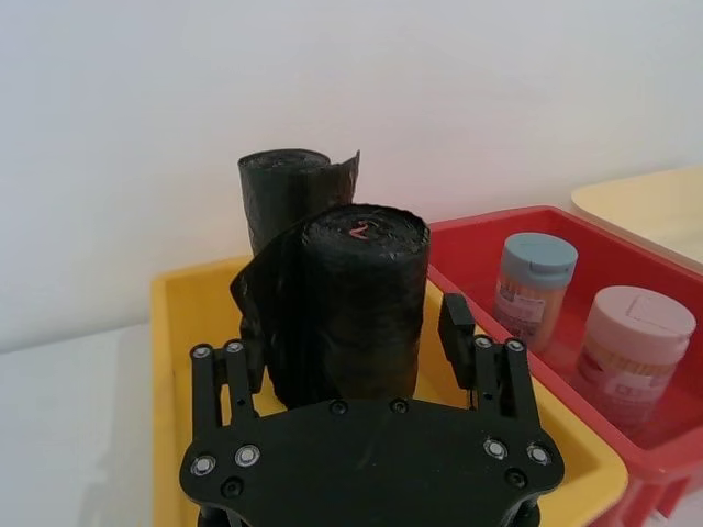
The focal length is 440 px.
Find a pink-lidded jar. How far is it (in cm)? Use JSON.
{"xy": [638, 328], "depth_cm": 23.2}
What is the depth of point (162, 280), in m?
0.300
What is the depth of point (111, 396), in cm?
30.2
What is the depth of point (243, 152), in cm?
35.5
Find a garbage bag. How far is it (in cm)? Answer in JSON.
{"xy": [331, 299], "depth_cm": 14.3}
